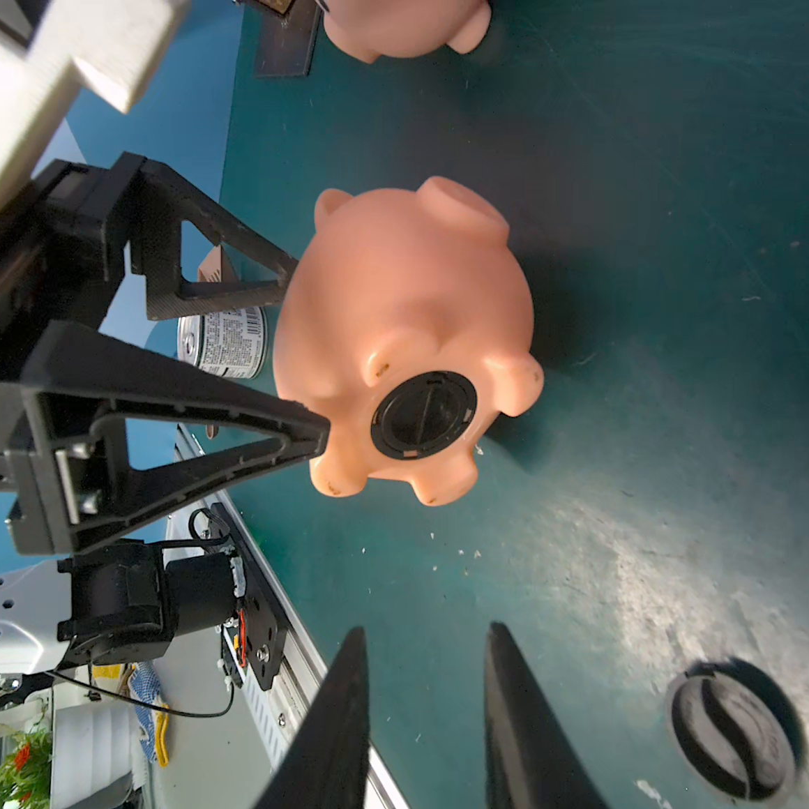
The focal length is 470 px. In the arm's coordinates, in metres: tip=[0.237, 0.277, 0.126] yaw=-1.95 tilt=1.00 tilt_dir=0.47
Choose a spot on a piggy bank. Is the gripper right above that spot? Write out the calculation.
Piggy bank: pixel (403, 329)
Spot straight below the gripper: (662, 571)
Error right in the image ~ -0.043 m
Error up in the image ~ 0.078 m
Image right, in the arm's axes = (cos(yaw), sin(yaw)) = (cos(-1.95), sin(-1.95)) = (-0.370, -0.929)
Image up, in the arm's axes = (-sin(yaw), cos(yaw)) = (0.929, -0.370)
Move = error right * image right + error up * image up = -0.043 * (-0.370, -0.929) + 0.078 * (0.929, -0.370) = (0.088, 0.011) m
New position = tip + move = (0.237, 0.277) + (0.088, 0.011) = (0.325, 0.288) m
Length of the move = sqrt(0.088**2 + 0.011**2) = 0.089 m
Lined up (within 0.02 m)? 0.089 >= 0.02, so no
